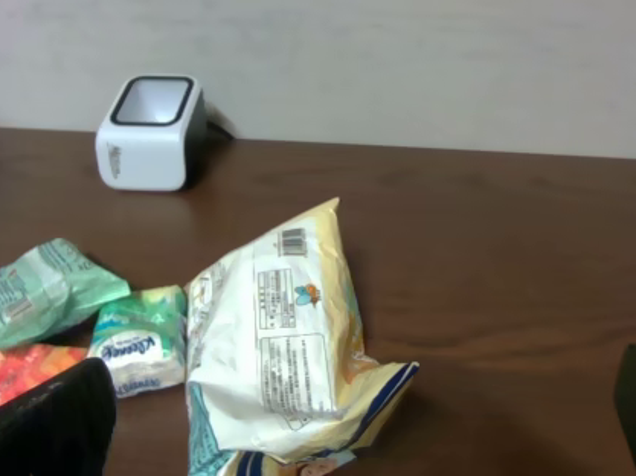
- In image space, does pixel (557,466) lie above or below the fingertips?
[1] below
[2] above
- 1
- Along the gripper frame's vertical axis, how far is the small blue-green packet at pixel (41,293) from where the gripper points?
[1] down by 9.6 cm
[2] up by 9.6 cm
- 1
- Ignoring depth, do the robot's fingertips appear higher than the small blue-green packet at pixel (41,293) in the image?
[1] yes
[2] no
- 2
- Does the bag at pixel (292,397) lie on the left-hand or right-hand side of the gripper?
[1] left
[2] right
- 1
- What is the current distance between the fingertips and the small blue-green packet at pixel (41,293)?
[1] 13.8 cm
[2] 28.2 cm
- 2
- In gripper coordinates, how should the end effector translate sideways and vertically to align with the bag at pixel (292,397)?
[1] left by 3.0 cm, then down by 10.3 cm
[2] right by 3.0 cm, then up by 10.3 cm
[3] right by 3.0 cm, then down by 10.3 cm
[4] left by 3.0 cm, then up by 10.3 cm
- 1
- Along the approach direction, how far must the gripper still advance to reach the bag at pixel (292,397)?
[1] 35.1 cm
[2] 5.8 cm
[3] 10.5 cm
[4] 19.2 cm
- 3
